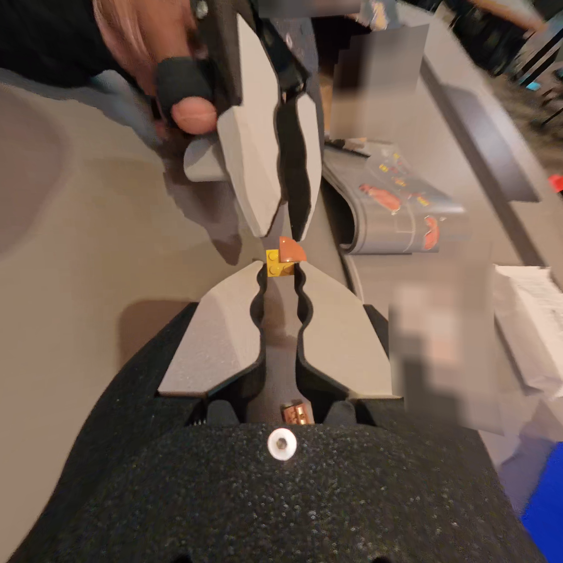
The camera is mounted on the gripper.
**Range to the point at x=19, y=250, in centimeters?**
approximately 15.0 centimeters

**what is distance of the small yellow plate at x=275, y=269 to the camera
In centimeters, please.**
approximately 13.9 centimeters

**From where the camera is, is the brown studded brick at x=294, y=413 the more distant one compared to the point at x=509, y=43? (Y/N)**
N

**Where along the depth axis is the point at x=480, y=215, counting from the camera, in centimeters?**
approximately 31.0 centimeters

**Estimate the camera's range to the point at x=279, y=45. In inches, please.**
approximately 5.0 inches

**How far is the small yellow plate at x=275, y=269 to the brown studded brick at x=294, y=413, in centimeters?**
approximately 9.8 centimeters

